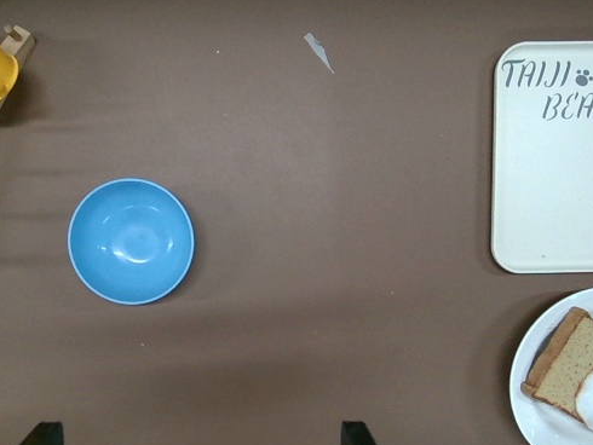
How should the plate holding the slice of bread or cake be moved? Keep it level and move it slowly so the food doesn't slide off.
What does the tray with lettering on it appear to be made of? It appears to be made of smooth, hard plastic.
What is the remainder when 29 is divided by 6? The remainder is 5.
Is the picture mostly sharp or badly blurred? Mostly sharp
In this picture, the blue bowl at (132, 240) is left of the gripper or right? left
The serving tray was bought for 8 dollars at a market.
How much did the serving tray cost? The serving tray cost 8 dollars.
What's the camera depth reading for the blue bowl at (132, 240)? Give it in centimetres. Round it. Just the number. 54
